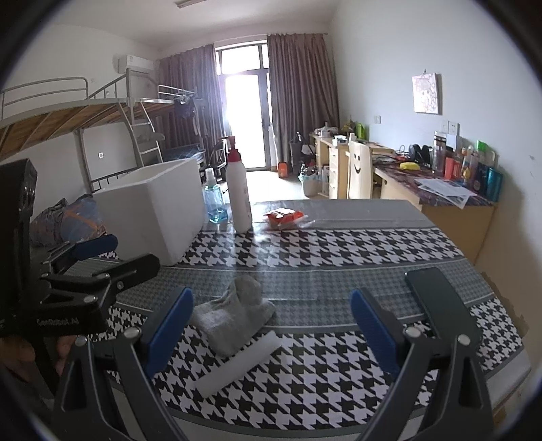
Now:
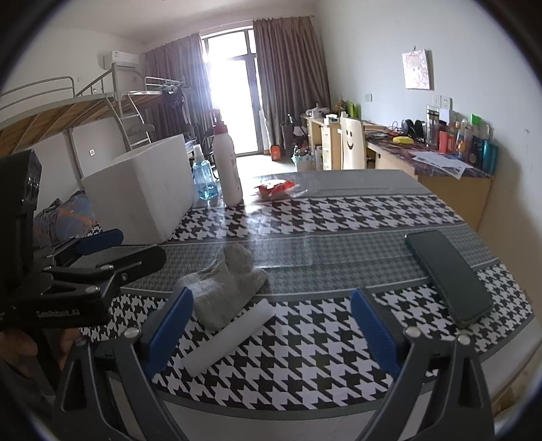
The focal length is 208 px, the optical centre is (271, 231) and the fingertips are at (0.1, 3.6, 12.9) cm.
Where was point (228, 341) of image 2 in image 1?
[237, 368]
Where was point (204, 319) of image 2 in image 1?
[216, 348]
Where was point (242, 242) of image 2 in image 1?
[251, 272]
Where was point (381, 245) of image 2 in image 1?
[382, 281]
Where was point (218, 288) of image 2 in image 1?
[230, 319]
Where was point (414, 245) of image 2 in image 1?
[413, 282]
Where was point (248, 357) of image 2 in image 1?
[256, 382]
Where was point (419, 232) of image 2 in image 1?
[419, 269]
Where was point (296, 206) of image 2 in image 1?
[303, 238]
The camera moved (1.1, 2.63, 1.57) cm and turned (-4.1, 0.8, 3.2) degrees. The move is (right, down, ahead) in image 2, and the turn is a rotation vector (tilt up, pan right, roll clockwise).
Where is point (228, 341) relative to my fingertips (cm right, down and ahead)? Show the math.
Match in image 1: (237, 368)
Lens distortion: too large to triangulate
Depth by eye ≈ 16.8 cm
Right of the camera ≈ -3.9 cm
Down from the camera ≈ 10.1 cm
Offset = (right, down, depth) - fingertips = (-3.9, 10.1, 16.8) - (0.1, 3.6, 12.9) = (-4.0, 6.5, 3.9) cm
Between the fingers? no
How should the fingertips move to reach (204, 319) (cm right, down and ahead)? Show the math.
Match in image 1: (216, 348)
Lens distortion: large, but it mostly cancels out here
Without the rotation = (216, 348) rotated by (4.1, -0.8, -3.2) degrees = (221, 332)
Parallax in x = 221 - 204 = 17 px
Pixels from centre = 221 - 271 = -50 px
Depth = (focal length · move right - pixels from centre · move ahead) / parallax = (208 · 1.1 - (-50) · 1.57) / 17 = (228.8 - (-78.5)) / 17 = 307.3 / 17 = 18.1 cm
Right of the camera ≈ -6.4 cm
Down from the camera ≈ 8.6 cm
Offset = (right, down, depth) - fingertips = (-6.4, 8.6, 18.1) - (0.1, 3.6, 12.9) = (-6.5, 5.0, 5.2) cm
Between the fingers? no
